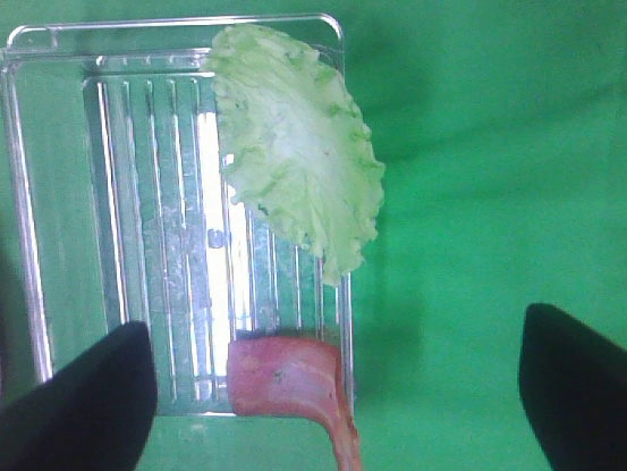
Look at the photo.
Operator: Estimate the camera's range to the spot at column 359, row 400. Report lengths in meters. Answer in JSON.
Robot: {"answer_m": 0.292}
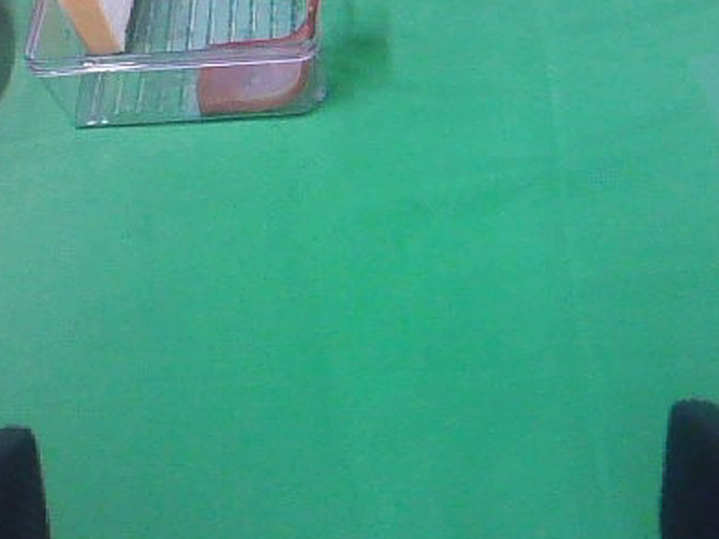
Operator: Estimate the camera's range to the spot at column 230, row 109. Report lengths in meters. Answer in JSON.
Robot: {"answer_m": 0.434}
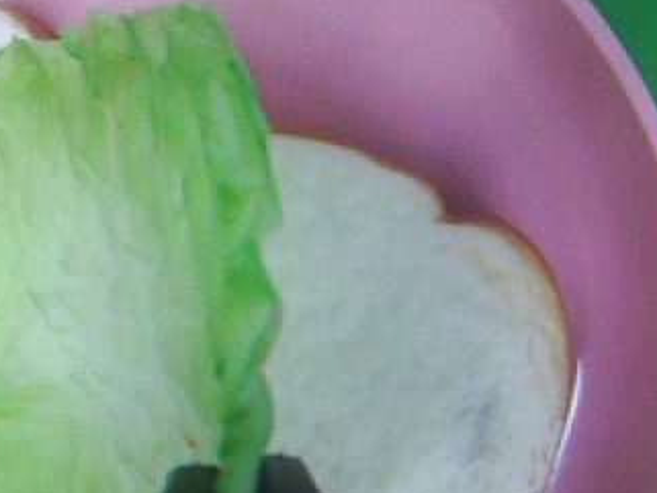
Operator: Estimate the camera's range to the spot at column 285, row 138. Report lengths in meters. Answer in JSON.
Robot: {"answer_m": 0.183}
